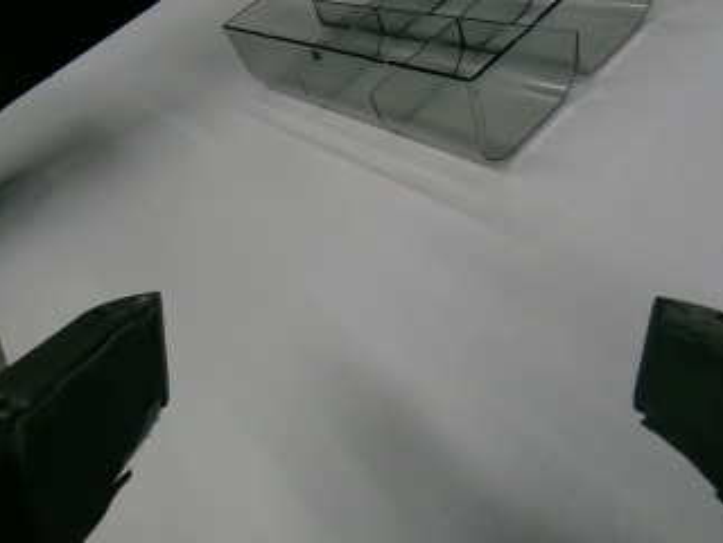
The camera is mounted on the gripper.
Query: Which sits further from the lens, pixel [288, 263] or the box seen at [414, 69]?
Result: Pixel [288, 263], I'd say.
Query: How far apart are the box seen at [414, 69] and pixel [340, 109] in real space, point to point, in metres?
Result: The distance is about 0.086 metres.
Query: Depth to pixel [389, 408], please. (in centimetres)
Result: That's 15.5 centimetres.
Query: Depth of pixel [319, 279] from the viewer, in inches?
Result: Approximately 7.8 inches.
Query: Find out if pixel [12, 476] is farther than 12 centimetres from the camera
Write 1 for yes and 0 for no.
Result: 0
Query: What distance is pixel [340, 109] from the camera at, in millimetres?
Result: About 262 millimetres.
